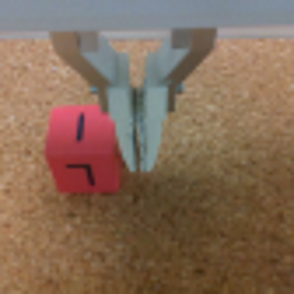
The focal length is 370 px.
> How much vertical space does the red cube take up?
0.04 m
